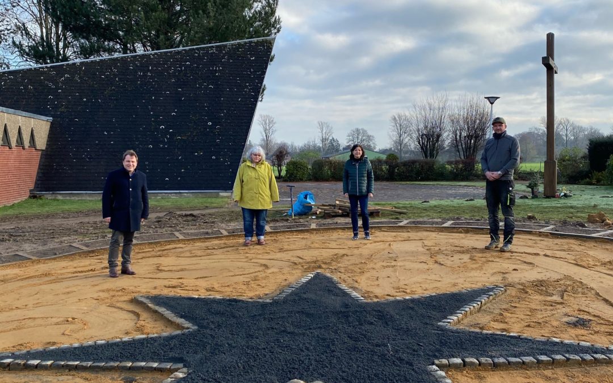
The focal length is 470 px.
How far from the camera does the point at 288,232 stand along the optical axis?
10.3 m

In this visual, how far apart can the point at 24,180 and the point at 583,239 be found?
60.6 ft

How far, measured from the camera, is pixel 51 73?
21141mm

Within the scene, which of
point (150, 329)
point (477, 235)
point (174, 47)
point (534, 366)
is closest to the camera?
point (534, 366)

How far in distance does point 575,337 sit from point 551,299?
4.21ft

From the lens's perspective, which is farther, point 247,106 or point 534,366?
point 247,106

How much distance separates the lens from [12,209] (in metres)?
15.7

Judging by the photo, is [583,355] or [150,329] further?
[150,329]

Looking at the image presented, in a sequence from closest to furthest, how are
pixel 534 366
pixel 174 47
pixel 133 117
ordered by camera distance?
1. pixel 534 366
2. pixel 133 117
3. pixel 174 47

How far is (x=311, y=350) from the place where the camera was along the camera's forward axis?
3492 millimetres

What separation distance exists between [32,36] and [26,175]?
17647 millimetres

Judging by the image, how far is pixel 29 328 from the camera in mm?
4508

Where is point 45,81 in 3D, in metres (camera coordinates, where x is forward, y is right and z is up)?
(20.81, -11.49, 4.83)

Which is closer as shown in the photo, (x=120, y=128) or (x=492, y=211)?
(x=492, y=211)

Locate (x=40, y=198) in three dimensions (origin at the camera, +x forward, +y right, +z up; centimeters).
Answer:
(1822, -1026, -28)

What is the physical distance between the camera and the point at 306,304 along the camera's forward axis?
4.55 metres

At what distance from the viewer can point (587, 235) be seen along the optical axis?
29.5 feet

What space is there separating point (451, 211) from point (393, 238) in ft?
16.7

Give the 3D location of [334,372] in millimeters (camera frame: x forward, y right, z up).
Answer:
(3162, 184, -1212)

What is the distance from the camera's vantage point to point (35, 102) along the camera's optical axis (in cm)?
2012

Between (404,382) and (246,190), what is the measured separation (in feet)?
20.4

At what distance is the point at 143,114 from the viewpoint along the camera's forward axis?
67.0ft

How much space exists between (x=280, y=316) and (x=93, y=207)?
534 inches
